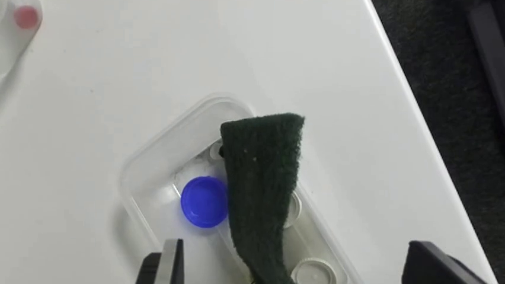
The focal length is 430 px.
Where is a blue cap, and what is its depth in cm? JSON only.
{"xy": [203, 193], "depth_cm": 33.7}
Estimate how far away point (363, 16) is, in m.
0.285
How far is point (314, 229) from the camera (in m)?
0.312
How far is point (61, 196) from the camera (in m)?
0.416
